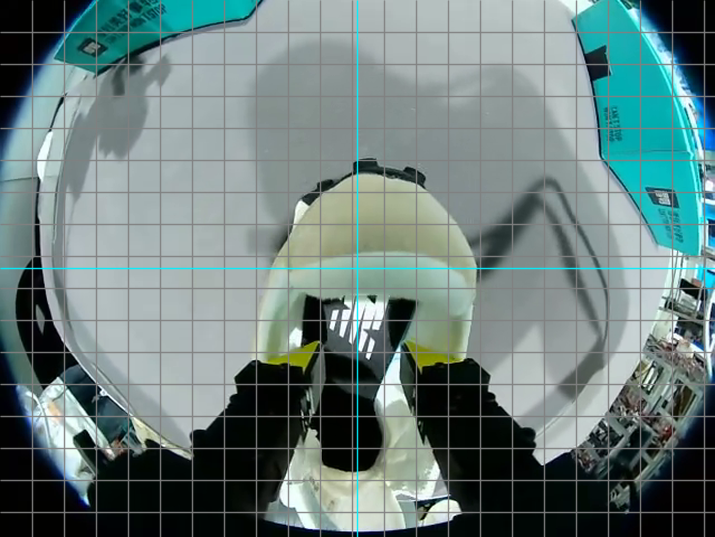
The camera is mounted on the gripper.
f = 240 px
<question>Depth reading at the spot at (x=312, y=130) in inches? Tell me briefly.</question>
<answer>I'd estimate 5.6 in.</answer>
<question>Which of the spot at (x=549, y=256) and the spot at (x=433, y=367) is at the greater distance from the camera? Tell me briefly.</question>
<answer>The spot at (x=549, y=256) is farther.</answer>
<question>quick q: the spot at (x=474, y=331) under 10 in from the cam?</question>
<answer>yes</answer>
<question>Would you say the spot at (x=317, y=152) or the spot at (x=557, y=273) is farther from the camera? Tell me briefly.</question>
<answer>The spot at (x=557, y=273) is the more distant one.</answer>
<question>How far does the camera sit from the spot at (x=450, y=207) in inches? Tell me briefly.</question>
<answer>Close to 6.2 in.</answer>
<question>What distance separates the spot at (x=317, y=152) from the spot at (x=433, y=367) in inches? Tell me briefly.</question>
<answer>My estimate is 5.6 in.</answer>
